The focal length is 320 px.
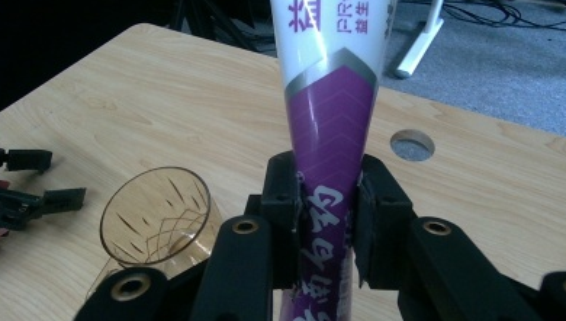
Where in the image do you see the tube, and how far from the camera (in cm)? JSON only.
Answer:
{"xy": [333, 114], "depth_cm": 8.0}

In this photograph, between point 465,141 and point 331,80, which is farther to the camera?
point 465,141

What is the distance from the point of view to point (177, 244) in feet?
0.972

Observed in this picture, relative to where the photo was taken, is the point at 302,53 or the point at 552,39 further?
the point at 552,39

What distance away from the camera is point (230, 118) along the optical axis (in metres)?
0.427

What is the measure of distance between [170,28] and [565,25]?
6.203 ft

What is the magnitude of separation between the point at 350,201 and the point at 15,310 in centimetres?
35.5

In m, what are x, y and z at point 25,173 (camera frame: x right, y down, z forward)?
(-0.322, 0.016, 0.401)

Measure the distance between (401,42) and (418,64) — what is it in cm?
19.3

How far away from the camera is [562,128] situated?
43.41 inches

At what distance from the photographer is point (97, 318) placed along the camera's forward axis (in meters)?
0.051

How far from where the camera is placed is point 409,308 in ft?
0.234

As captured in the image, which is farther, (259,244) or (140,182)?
(140,182)

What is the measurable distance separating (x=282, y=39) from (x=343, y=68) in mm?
18

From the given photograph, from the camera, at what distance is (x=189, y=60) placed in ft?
1.715

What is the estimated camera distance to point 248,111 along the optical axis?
0.432 meters

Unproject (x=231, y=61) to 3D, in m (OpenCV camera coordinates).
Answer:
(-0.082, -0.158, 0.509)

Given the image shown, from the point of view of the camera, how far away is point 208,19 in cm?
155.0

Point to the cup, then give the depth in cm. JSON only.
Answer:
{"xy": [158, 214], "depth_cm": 27.3}
